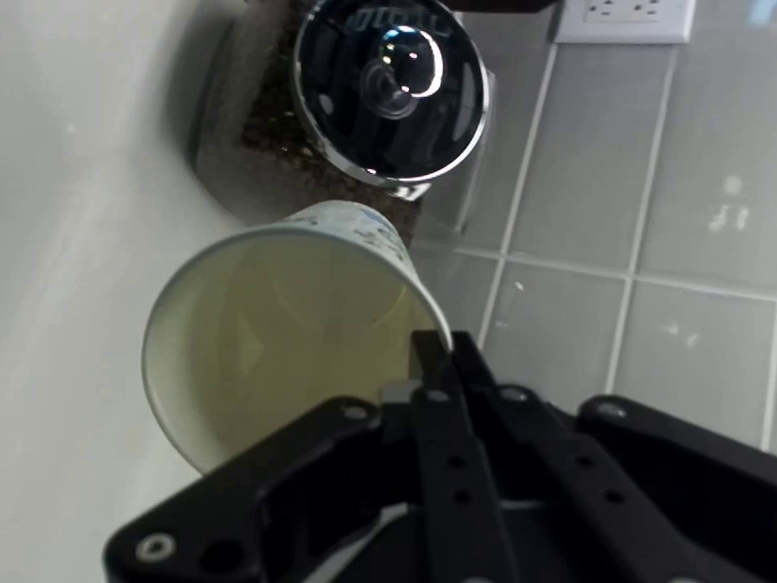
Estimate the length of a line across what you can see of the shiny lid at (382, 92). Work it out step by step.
Physical size ≈ 12.1 cm
Edge pixels: (296, 92), (486, 92)
Size in the image = 486 - 296 = 190 px
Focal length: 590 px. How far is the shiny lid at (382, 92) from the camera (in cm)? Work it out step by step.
Distance from the camera = focal length * physical size / size in the image = 590 * 12.1 / 190 = 37.6 cm
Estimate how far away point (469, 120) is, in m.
0.373
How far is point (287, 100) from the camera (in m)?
0.363
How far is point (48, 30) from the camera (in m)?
0.316
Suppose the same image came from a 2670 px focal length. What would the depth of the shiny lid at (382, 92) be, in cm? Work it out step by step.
Distance from the camera = focal length * physical size / size in the image = 2670 * 12.1 / 190 = 170.0 cm
